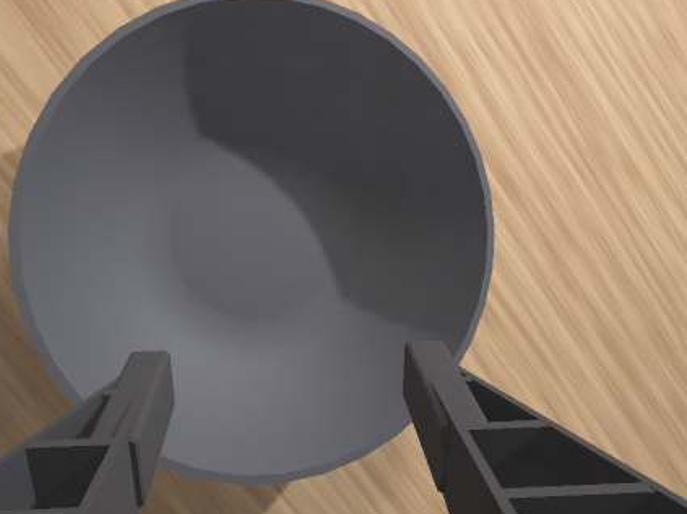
In camera coordinates, the bowl at (252, 227) has a depth of 21 centimeters.
Of the point at (135, 299) and the point at (561, 315), the more remote from the camera is the point at (561, 315).
Seen from the camera, the point at (523, 172) lies further off than the point at (298, 438) by about 7 centimeters.
Looking at the point at (684, 91) and the point at (95, 143), the camera sits closer to the point at (95, 143).
Judging by eye, the point at (629, 368) is 28 centimeters from the camera.
From the bowl at (252, 227) to the point at (629, 368) it is 20 centimeters.
